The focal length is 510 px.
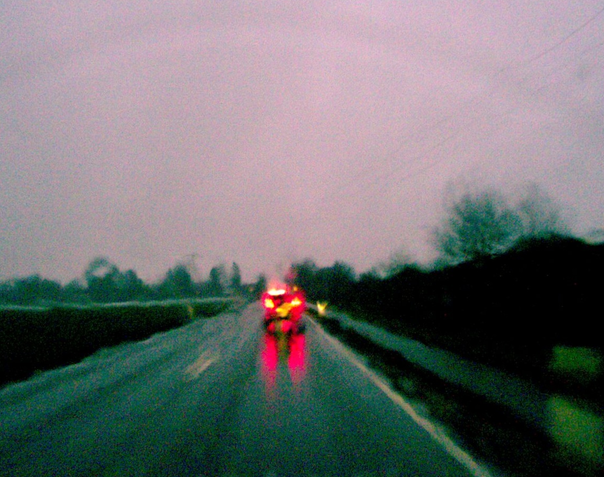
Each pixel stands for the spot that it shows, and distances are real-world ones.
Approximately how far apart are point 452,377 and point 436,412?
2487 millimetres

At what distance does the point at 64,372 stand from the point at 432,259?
20.6 meters

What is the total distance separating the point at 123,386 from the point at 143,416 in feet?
8.13

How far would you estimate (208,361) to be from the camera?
11.5m

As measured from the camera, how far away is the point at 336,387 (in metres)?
7.91

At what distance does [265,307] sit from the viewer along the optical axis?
843 inches

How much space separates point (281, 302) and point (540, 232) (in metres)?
18.9

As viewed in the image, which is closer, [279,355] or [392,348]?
[392,348]

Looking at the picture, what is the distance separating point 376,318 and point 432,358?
62.5 feet

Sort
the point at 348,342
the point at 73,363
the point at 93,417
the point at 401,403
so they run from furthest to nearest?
the point at 348,342 → the point at 73,363 → the point at 401,403 → the point at 93,417

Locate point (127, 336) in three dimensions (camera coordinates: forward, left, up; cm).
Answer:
(1993, 698, -384)

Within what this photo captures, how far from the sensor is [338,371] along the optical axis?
378 inches

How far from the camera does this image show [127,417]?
6.29m

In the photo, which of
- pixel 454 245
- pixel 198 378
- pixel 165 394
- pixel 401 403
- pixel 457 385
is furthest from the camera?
pixel 454 245

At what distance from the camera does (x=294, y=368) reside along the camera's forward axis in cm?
2107

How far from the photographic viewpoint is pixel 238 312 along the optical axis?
2127 centimetres

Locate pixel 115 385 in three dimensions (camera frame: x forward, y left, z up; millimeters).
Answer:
(8510, 3210, -2487)

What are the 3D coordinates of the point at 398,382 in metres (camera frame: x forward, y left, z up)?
(8.66, -1.65, -2.43)

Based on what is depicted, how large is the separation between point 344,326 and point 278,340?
3151 mm

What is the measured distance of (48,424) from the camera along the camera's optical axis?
6.11 meters

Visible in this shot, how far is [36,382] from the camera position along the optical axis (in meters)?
10.1

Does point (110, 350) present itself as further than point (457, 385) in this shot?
Yes

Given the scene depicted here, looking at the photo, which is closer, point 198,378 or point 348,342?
point 198,378
